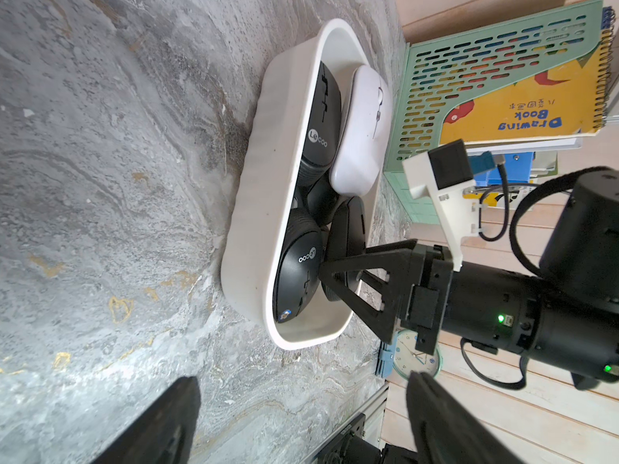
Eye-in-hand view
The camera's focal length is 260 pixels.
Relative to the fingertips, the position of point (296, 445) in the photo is lower.
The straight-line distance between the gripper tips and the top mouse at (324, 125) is 172 millimeters.
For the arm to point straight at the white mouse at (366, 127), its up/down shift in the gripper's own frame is 60 millimeters up.
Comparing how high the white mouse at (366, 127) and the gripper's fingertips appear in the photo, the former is higher.
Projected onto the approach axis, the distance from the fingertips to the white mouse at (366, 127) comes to 199 millimeters.
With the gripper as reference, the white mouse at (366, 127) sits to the right.
